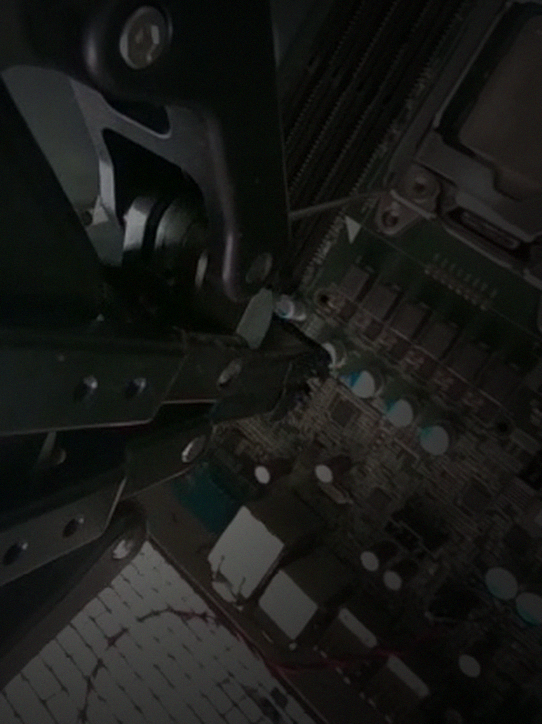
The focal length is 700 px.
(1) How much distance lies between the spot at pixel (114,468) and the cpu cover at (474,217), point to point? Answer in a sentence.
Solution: It comes to 0.134m.
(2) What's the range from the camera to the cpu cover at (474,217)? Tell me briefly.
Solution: Roughly 0.191m from the viewpoint.
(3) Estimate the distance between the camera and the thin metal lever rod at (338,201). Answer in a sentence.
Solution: I'd say 0.215m.
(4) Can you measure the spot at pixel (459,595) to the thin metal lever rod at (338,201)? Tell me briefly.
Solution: 0.121m
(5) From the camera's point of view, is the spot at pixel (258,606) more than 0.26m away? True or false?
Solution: false
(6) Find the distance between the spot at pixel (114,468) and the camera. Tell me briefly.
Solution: Around 0.098m.
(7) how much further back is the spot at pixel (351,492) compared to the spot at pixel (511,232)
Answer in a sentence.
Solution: The spot at pixel (351,492) is 0.032m farther back.
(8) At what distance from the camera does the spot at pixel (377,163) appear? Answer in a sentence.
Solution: I'd say 0.211m.
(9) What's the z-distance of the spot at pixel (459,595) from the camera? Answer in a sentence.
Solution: The depth is 0.201m.
